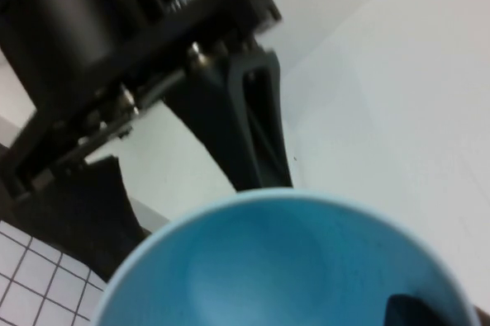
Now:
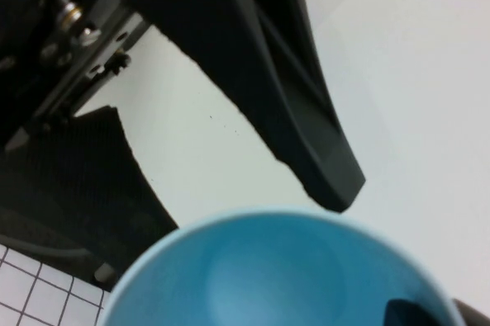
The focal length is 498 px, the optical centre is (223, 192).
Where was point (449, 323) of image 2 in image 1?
on the gripper
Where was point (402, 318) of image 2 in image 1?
on the gripper
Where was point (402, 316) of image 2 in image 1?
on the gripper
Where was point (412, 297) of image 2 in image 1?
on the gripper
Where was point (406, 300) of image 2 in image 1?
on the gripper
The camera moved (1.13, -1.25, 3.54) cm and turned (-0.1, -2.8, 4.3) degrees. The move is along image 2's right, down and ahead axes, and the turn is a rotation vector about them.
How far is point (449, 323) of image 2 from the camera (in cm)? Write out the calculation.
Same point in image 1: it moves with the camera, so can't triangulate
Depth by eye: about 9.9 cm
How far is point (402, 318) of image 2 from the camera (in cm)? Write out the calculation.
Same point in image 1: it moves with the camera, so can't triangulate
Depth by eye: about 10.1 cm
